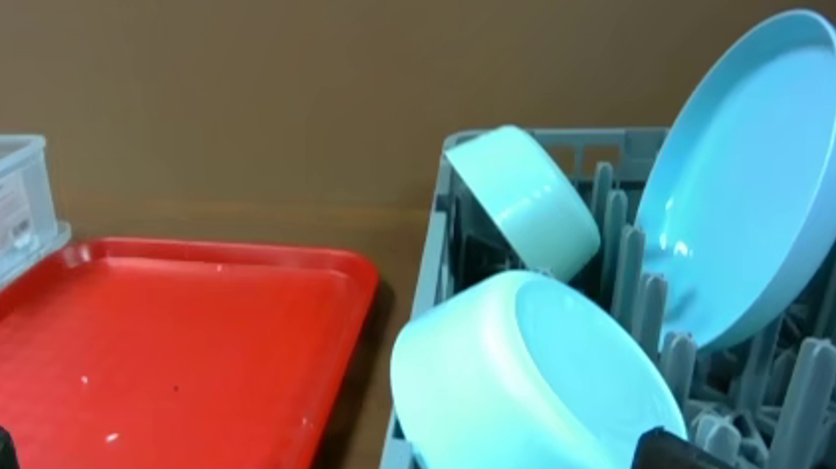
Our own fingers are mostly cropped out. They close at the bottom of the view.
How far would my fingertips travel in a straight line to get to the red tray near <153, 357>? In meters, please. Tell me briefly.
Looks like 0.372 metres.
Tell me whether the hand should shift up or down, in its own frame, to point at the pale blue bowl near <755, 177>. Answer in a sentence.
Move the gripper down.
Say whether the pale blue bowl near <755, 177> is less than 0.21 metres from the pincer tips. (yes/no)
No.
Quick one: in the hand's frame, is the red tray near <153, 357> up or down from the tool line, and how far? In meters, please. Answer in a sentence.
It's 0.196 metres down.
